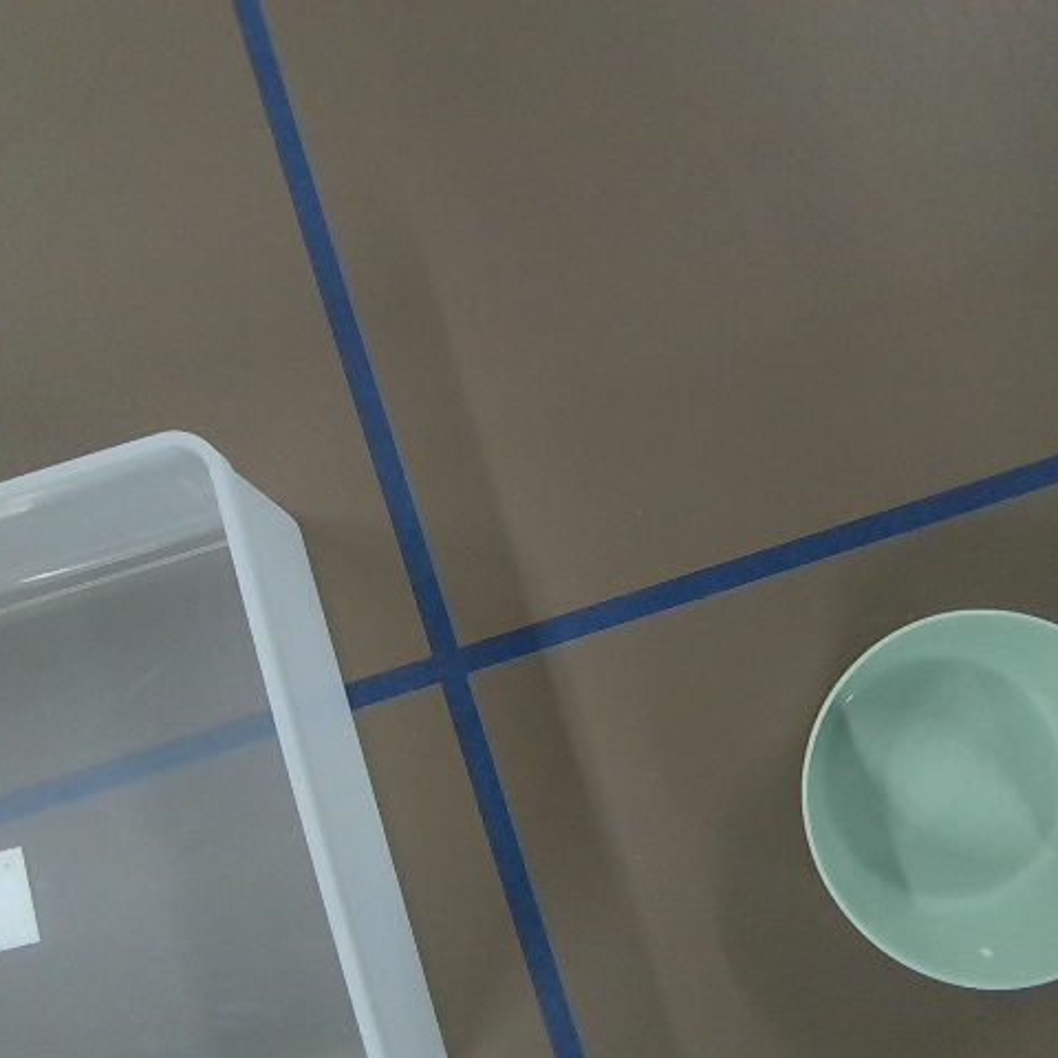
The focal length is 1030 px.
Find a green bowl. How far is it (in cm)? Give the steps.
Position in the image: (990, 799)
Edge pixels: (989, 611), (989, 988)
Apparent size = 988 - 611 = 377 px
Real size ≈ 12.4 cm
Distance = focal length * real size / apparent size = 1030 * 12.4 / 377 = 33.9 cm
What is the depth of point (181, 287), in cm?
39.6
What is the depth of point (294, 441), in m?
0.388
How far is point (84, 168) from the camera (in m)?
0.401
